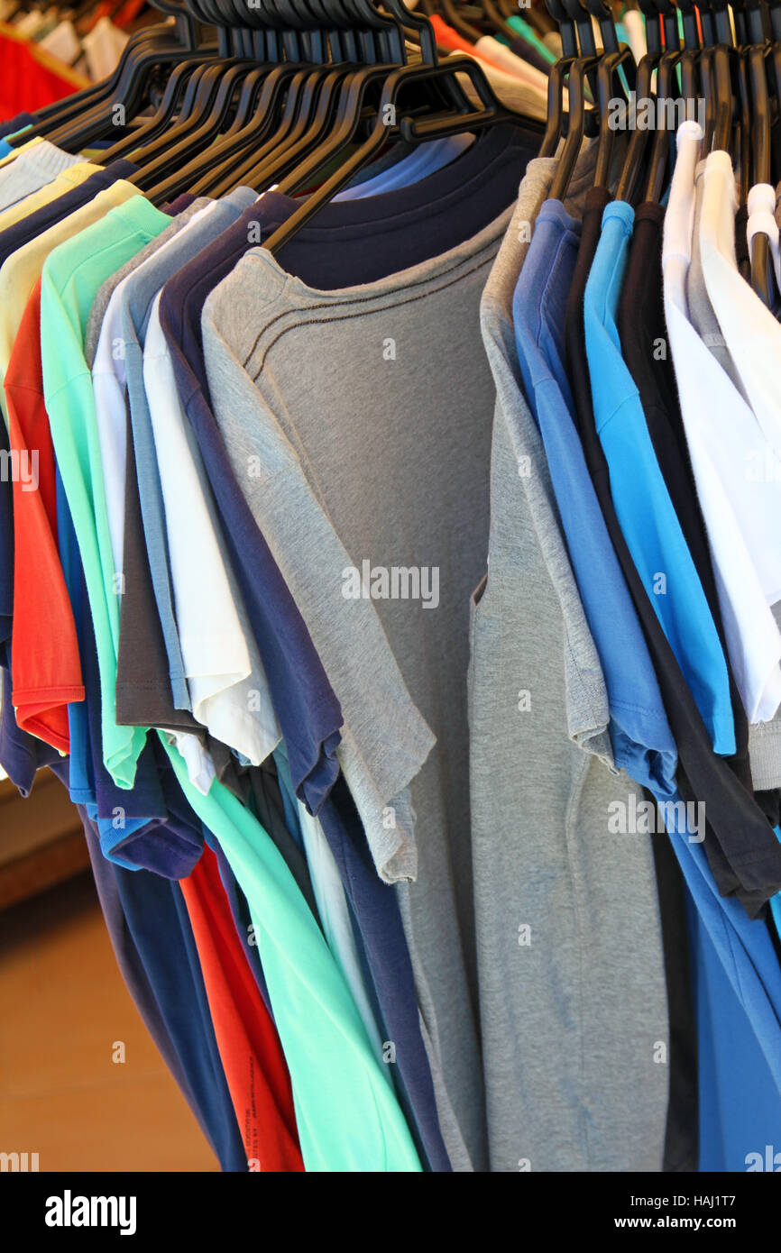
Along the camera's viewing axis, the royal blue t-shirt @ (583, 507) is 102.6 centimetres out.
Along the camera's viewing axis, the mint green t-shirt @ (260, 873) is 111.4 centimetres out.
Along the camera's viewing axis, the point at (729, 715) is 101.6 centimetres out.
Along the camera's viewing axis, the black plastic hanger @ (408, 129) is 121.9 centimetres out.
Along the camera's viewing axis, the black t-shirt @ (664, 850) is 125.3 centimetres out.
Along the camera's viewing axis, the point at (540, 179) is 113.9 centimetres out.
